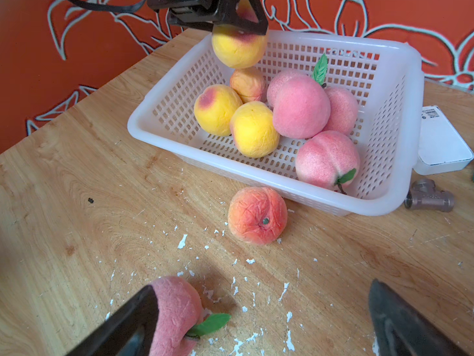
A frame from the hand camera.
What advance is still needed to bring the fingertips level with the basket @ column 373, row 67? About 308mm, forward only.
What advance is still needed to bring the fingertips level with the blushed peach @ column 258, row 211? About 139mm, forward only.
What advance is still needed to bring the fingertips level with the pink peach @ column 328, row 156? About 179mm, forward only.
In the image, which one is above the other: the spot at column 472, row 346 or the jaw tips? In the image, the jaw tips are above the spot at column 472, row 346.
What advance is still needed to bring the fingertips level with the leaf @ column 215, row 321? About 76mm, forward only.
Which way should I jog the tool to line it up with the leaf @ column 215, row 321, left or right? I'm going with left.
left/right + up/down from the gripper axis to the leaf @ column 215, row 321 It's 52mm left and 146mm down.
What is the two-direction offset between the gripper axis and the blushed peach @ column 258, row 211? You'd move 8mm left and 60mm down.
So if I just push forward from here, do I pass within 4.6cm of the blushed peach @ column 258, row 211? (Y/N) N.
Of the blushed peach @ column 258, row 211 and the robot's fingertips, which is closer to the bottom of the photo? The robot's fingertips are closer to the bottom edge than the blushed peach @ column 258, row 211.
